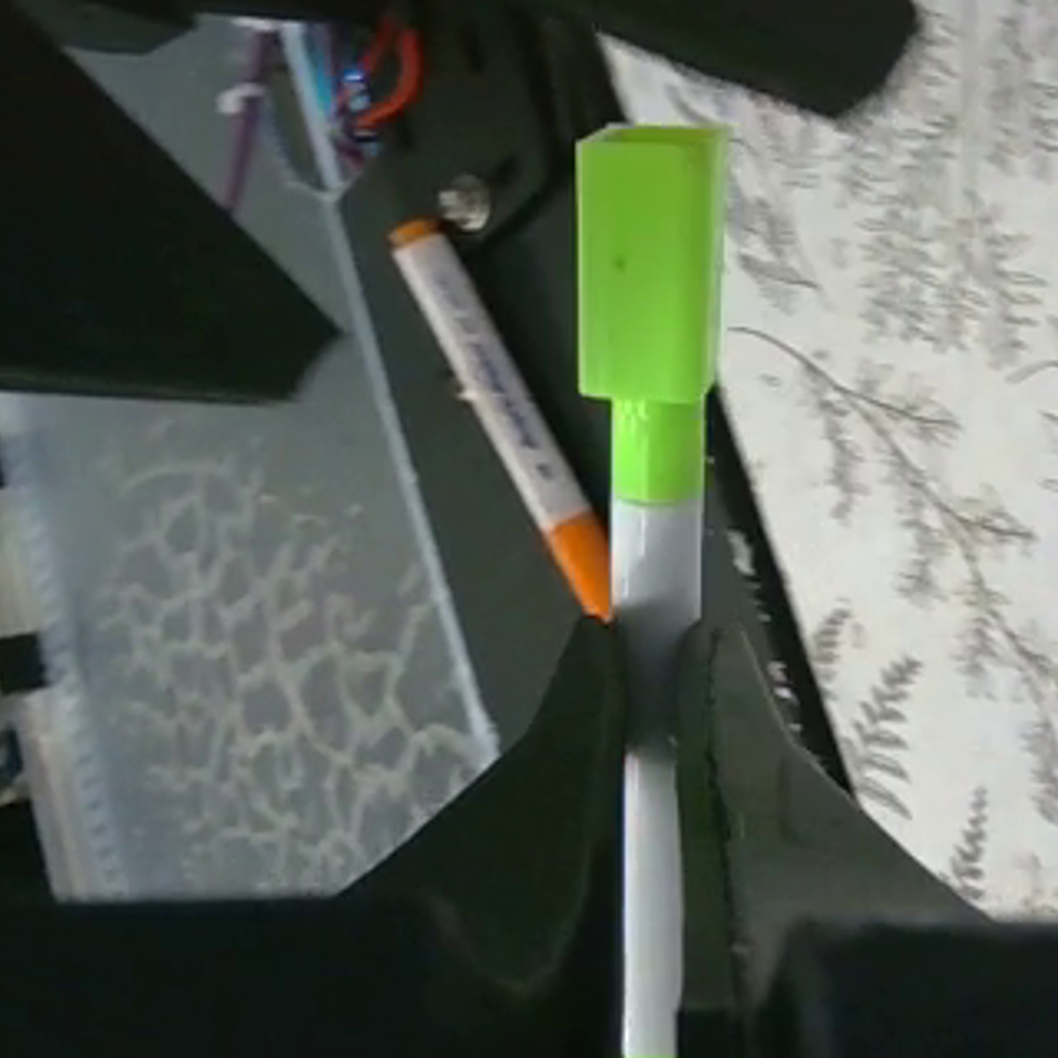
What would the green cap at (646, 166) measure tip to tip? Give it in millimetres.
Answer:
35
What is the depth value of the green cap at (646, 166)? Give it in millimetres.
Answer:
126
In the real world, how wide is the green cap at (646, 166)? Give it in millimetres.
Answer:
13
